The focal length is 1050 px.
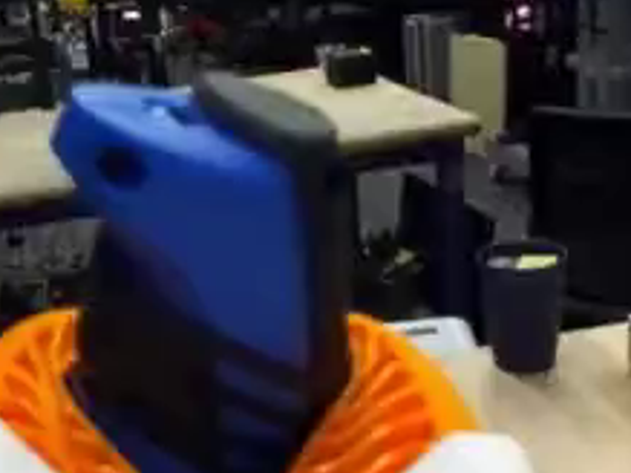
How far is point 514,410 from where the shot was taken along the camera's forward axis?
89.9 cm

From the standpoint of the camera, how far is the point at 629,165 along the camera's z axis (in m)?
1.906

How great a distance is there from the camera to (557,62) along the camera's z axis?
15.432ft

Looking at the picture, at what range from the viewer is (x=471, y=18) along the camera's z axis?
493.0cm

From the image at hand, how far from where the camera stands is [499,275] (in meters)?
0.963

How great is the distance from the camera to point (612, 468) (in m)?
0.802

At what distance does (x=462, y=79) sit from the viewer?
4.746 meters

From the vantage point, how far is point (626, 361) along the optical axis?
97.1 centimetres
